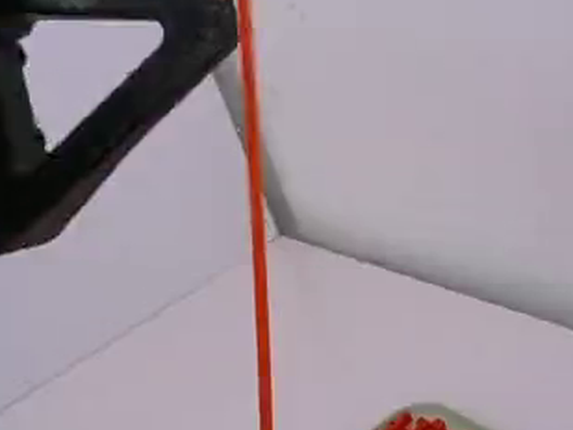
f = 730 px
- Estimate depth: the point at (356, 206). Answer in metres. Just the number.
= 0.811
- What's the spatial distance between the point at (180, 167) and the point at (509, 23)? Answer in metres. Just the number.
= 0.462
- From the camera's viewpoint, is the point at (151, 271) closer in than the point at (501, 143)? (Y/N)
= N.
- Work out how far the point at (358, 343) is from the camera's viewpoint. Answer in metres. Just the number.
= 0.674
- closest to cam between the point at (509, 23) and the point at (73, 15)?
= point at (73, 15)
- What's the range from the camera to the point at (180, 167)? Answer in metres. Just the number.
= 0.875
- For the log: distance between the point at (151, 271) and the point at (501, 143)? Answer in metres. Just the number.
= 0.458
